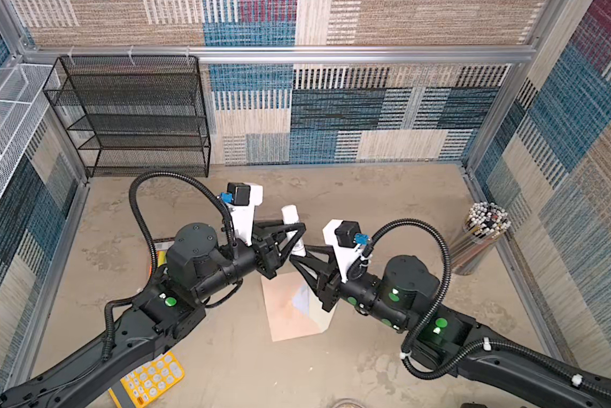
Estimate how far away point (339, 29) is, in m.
0.94
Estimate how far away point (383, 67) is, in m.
1.02
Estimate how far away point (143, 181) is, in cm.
55.6
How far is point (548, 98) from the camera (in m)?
0.93
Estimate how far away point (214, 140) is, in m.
1.18
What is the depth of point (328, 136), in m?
1.19
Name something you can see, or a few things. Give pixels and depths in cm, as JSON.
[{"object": "cup of pencils", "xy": [486, 223], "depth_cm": 86.2}, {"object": "black wire shelf rack", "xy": [126, 113], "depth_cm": 111.7}]
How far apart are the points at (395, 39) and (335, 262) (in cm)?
62.9
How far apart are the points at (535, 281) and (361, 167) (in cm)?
53.2
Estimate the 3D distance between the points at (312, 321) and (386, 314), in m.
0.35
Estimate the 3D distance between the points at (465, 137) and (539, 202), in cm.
30.7
